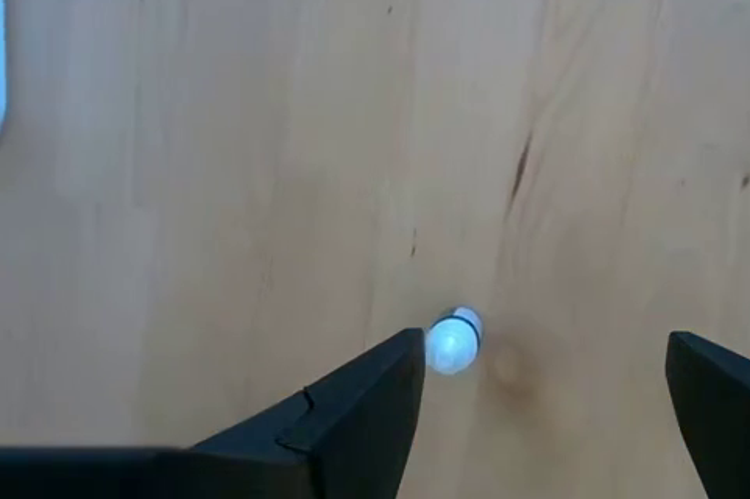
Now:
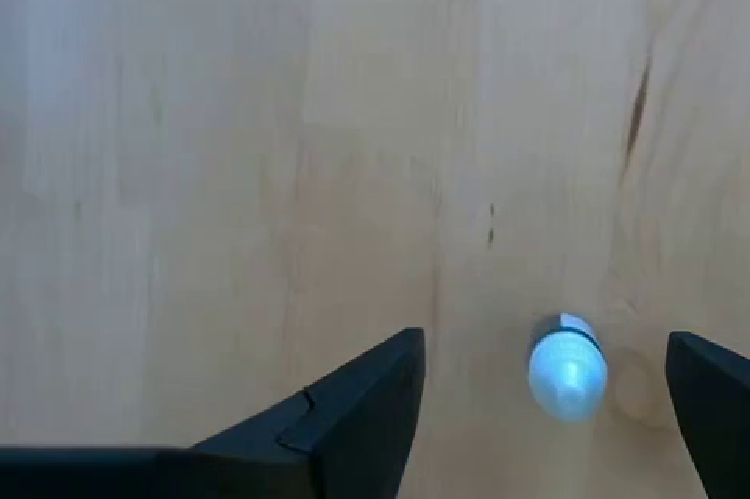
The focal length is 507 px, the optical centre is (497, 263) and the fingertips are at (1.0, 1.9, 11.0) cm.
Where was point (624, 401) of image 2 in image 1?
[499, 373]
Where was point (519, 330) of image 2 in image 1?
[426, 319]
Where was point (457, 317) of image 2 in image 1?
[384, 309]
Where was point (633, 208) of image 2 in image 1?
[514, 235]
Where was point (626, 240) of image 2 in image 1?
[507, 258]
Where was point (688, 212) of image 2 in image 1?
[551, 241]
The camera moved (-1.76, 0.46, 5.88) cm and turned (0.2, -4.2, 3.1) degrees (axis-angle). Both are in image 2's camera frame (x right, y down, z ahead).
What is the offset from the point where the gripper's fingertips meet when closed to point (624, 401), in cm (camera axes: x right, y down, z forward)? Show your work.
Same point in image 1: (499, 373)
Lens distortion: small
With the camera's turn undone = (499, 373) rotated by (-0.2, 4.2, -3.1) degrees = (542, 374)
Parallax in x = 542 − 624 = -82 px
Pixels from centre = 542 − 497 = 45 px
Depth = (focal length × move right − pixels from centre × move ahead) ÷ parallax = (507 × (-1.76) − 45 × 5.88) ÷ (-82) = (-892.32 − 264.6) ÷ (-82) = -1156.92 ÷ (-82) = 14.1 cm
Right of the camera = (x − centre x) × depth ÷ focal length = (624 − 497) × 14.1 ÷ 507 = 3.5 cm
Down from the camera = (y − centre y) × depth ÷ focal length = (401 − 263) × 14.1 ÷ 507 = 3.8 cm
From the fingertips = (right, down, depth) − fingertips = (3.5, 3.8, 14.1) − (1.0, 1.9, 11.0) = (2.5, 1.9, 3.1) cm
Would the fingertips close on that exact spot? no
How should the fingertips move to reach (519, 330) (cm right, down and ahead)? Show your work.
Same point in image 1: (426, 319)
Lens distortion: small
With the camera's turn undone = (426, 319) rotated by (-0.2, 4.2, -3.1) degrees = (467, 323)
Parallax in x = 467 − 519 = -52 px
Pixels from centre = 467 − 497 = -30 px
Depth = (focal length × move right − pixels from centre × move ahead) ÷ parallax = (507 × (-1.76) − (-30) × 5.88) ÷ (-52) = (-892.32 − (-176.4)) ÷ (-52) = -715.92 ÷ (-52) = 13.8 cm
Right of the camera = (x − centre x) × depth ÷ focal length = (519 − 497) × 13.8 ÷ 507 = 0.6 cm
Down from the camera = (y − centre y) × depth ÷ focal length = (330 − 263) × 13.8 ÷ 507 = 1.8 cm
From the fingertips = (right, down, depth) − fingertips = (0.6, 1.8, 13.8) − (1.0, 1.9, 11.0) = (-0.4, -0.1, 2.8) cm
Would the fingertips close on that exact spot? no
